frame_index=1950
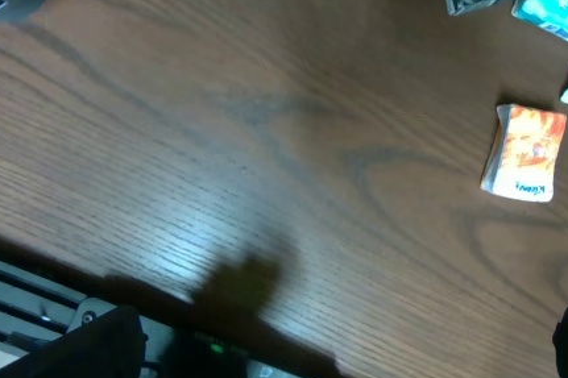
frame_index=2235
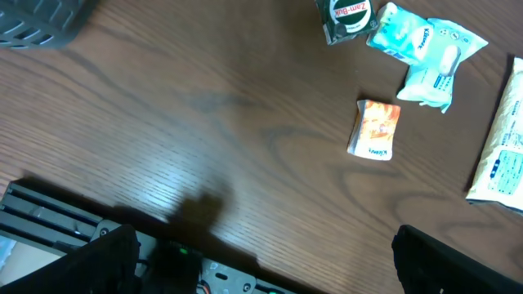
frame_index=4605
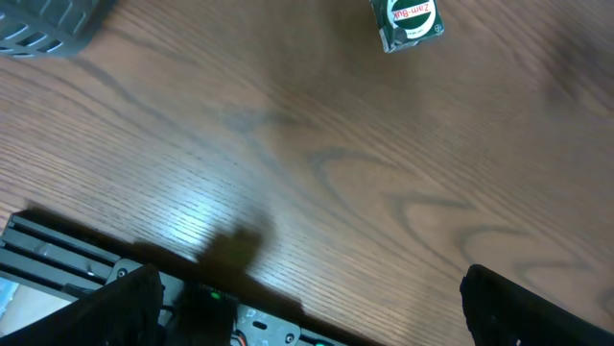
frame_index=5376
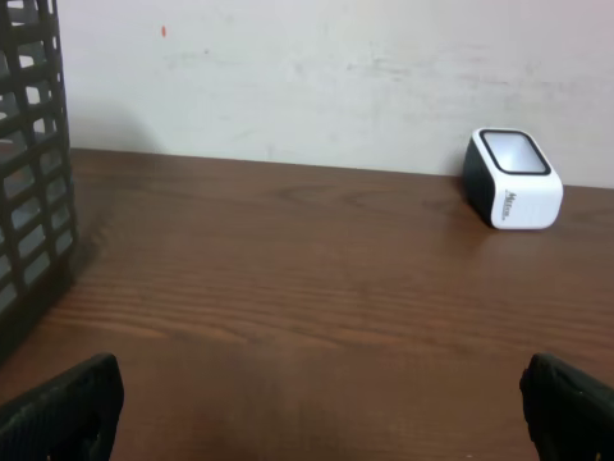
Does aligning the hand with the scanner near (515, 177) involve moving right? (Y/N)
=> Y.
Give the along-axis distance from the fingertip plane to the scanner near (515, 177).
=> Roughly 0.373 m.
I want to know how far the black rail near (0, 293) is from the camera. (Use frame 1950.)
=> Roughly 0.299 m.
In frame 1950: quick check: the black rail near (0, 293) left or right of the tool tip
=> Left.
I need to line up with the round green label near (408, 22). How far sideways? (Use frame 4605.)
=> Right 0.103 m.
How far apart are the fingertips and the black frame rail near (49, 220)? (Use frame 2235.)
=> Roughly 0.322 m.
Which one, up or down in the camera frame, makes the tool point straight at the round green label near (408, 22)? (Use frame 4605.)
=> Up.
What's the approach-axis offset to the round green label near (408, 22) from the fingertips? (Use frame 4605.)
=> Roughly 0.288 m.
